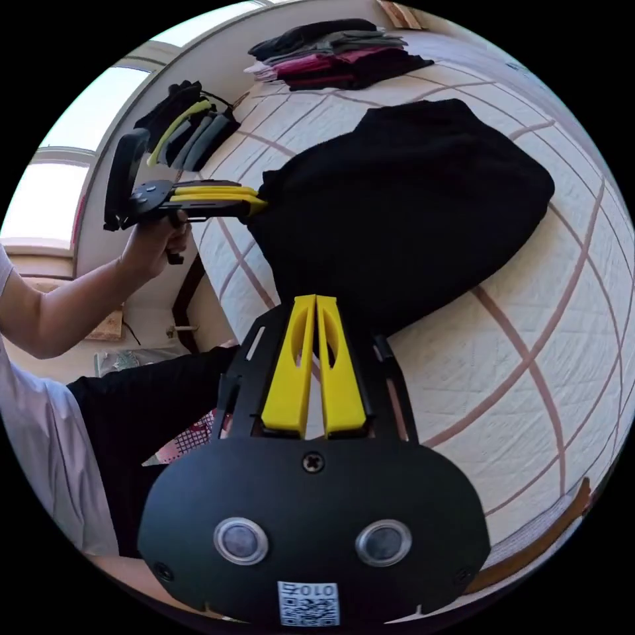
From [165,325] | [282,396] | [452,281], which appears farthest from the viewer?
[165,325]

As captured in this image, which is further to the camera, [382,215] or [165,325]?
[165,325]

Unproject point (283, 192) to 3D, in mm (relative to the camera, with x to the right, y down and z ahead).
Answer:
(-42, -169, 200)

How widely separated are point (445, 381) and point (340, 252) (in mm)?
165

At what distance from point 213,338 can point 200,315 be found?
0.930ft

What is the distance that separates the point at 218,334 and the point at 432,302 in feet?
4.576

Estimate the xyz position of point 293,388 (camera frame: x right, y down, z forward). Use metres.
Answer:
(-0.009, 0.026, 0.071)

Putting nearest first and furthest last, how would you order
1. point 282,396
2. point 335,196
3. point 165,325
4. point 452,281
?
point 282,396 → point 452,281 → point 335,196 → point 165,325

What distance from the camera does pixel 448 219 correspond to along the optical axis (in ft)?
0.430

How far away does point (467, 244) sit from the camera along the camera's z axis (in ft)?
0.412

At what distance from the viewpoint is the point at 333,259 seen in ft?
0.591

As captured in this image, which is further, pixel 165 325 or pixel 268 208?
pixel 165 325

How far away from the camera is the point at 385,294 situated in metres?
0.160

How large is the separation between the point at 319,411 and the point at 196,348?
163.3cm

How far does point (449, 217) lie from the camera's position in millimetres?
130

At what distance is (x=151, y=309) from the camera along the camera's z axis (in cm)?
124.7

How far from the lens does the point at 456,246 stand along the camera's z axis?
0.427ft

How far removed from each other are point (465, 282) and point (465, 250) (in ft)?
0.097

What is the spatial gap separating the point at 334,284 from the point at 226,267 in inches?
8.67

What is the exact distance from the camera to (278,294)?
8.63 inches

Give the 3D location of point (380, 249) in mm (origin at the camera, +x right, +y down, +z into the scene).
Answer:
(60, -71, 160)

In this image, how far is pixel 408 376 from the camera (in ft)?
0.547

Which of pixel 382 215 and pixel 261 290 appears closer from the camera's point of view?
pixel 382 215
